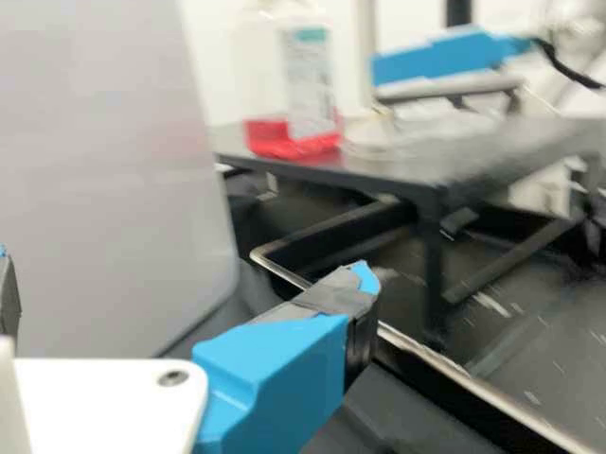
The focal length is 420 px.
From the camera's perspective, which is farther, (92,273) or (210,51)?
(210,51)

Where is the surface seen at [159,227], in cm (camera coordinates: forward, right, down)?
(35.3, -11.7, -0.1)

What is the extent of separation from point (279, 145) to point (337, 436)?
0.225 metres

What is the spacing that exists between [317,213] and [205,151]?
11.39 inches

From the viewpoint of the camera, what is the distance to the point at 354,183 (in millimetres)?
277

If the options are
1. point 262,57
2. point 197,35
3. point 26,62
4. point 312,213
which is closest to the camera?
point 26,62

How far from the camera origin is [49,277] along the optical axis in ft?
0.936

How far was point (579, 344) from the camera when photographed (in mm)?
316

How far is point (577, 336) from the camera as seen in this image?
32.5cm

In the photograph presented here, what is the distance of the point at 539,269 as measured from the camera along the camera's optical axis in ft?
1.376

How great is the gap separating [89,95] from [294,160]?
15.4cm

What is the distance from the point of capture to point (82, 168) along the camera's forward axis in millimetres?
296

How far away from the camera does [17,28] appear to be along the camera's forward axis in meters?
0.257

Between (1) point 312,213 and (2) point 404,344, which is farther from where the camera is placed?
(1) point 312,213

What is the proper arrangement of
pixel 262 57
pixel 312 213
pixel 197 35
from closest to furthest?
pixel 262 57
pixel 312 213
pixel 197 35

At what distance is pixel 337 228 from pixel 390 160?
203 mm

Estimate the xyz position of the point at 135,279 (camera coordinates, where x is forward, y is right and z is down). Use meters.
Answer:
(0.338, -0.131, 0.040)

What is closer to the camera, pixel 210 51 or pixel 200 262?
pixel 200 262

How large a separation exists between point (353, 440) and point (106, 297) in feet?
0.663

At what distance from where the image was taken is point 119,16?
308 millimetres

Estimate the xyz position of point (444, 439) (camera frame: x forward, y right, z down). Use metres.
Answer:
(0.253, 0.085, 0.125)

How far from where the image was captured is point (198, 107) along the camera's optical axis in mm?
381

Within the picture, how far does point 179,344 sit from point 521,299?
0.304m
